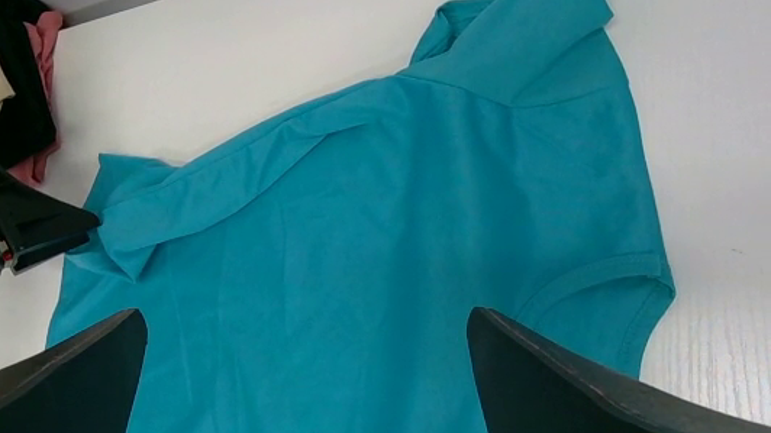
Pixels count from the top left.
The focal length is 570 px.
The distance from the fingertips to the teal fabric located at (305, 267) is 33.5 cm.
